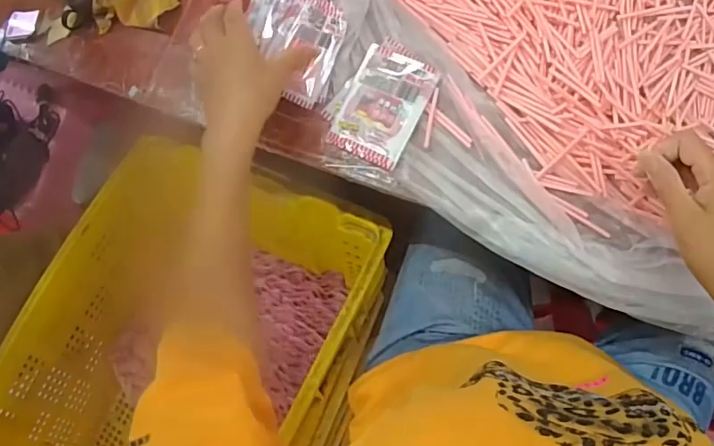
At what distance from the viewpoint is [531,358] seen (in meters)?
0.449

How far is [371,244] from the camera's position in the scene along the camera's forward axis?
0.659 metres

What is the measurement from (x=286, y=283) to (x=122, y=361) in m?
0.319

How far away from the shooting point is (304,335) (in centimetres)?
81.8

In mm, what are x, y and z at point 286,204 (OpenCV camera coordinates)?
(-91, -23, 697)

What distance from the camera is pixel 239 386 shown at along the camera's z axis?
0.368m

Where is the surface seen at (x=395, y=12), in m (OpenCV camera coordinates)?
(0.035, -0.201, 0.494)

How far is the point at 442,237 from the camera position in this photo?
2.144 ft

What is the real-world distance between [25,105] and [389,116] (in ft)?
2.560

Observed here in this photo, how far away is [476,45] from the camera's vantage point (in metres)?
0.473

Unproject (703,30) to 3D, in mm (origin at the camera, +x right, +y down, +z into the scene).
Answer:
(332, -181, 423)

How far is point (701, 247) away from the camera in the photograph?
31.8 centimetres

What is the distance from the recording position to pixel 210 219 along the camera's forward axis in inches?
16.13

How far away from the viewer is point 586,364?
42.0cm
